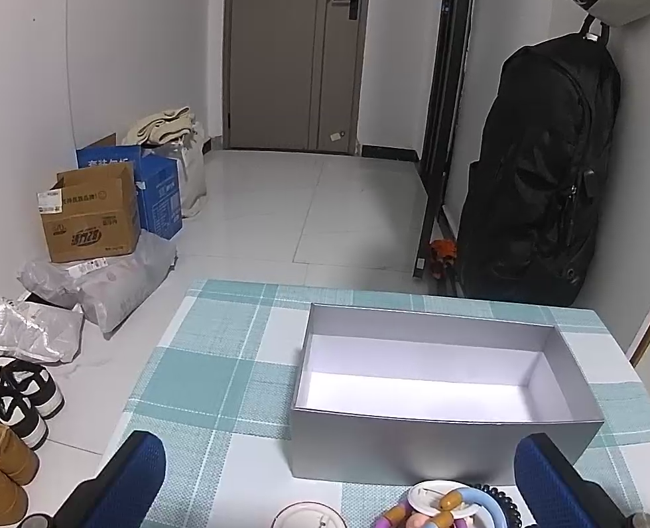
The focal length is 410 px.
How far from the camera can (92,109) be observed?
47.18 inches

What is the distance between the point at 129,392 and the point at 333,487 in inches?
29.00

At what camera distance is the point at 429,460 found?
7.94 inches

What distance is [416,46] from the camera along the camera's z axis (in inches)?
84.76

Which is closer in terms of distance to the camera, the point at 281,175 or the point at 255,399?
the point at 255,399

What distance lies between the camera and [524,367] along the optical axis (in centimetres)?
28.3

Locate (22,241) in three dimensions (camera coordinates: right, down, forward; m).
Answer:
(-0.842, -0.098, 0.918)

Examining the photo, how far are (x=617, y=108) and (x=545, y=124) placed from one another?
0.139 m

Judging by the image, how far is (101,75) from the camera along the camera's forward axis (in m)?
1.202

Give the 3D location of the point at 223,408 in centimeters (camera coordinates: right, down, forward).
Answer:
(-7.1, 9.8, 26.3)

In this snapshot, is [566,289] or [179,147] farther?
[179,147]

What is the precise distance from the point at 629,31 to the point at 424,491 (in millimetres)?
631

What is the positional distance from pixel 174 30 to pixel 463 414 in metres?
2.095

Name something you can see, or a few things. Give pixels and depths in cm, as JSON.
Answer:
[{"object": "cardboard carton", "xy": [90, 219], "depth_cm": 97.3}, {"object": "black backpack", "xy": [538, 183], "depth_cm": 48.1}, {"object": "open silver box", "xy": [438, 402], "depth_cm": 27.6}, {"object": "grey door", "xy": [299, 10], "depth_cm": 210.6}]

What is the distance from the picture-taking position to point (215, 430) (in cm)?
24.6

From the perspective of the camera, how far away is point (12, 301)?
0.811 metres

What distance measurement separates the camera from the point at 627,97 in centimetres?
42.1

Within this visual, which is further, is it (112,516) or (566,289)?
(566,289)
